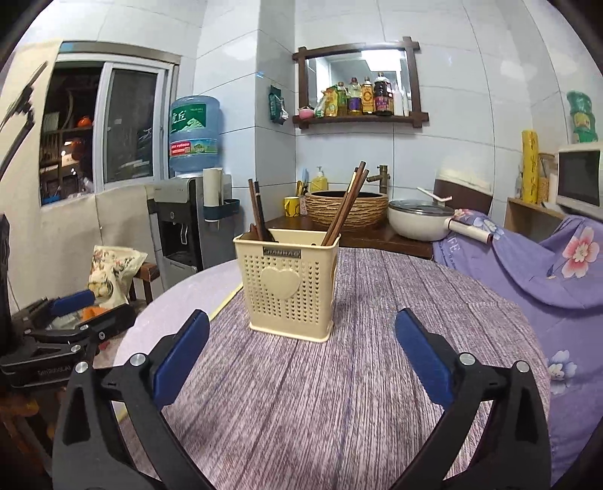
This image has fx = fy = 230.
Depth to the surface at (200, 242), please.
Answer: 100.8 cm
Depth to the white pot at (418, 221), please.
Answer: 75.3 cm
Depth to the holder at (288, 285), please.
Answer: 31.3 cm
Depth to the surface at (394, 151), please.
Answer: 111.8 cm
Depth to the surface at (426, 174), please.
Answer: 107.4 cm
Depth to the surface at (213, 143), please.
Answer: 100.7 cm
